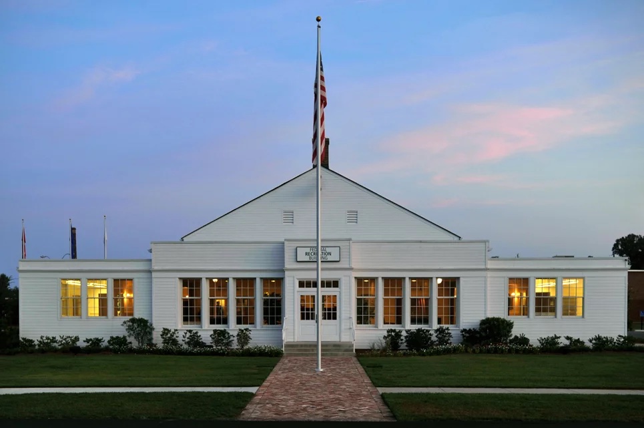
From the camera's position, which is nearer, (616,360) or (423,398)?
(423,398)

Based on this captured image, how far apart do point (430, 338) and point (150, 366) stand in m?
11.7

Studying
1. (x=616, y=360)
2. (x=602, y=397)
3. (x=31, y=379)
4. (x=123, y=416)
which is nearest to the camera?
(x=123, y=416)

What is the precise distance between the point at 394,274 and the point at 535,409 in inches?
534

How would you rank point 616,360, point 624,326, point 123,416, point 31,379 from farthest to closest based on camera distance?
point 624,326 → point 616,360 → point 31,379 → point 123,416

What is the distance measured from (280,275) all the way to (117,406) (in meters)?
13.6

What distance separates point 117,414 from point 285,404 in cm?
350

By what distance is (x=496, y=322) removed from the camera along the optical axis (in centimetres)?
2423

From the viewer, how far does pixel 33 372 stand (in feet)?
60.0

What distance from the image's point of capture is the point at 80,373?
17.8 metres

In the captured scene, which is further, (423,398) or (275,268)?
(275,268)

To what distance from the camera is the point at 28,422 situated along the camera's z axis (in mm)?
10891

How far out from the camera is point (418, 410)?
1174 cm

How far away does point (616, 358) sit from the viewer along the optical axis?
21.9 m

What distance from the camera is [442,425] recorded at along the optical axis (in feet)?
34.9

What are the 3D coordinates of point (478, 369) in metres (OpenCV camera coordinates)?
(5.08, 5.03, 18.41)

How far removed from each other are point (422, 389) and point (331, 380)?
2.96m

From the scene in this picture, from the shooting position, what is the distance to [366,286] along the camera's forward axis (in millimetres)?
25672

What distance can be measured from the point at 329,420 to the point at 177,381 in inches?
248

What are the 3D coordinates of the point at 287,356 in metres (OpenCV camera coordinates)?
(-1.37, 5.70, 22.81)

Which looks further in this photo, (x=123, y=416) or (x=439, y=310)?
(x=439, y=310)

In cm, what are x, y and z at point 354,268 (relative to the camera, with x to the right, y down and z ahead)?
(146, 241, 2538)

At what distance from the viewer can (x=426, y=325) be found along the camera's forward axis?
25266 mm
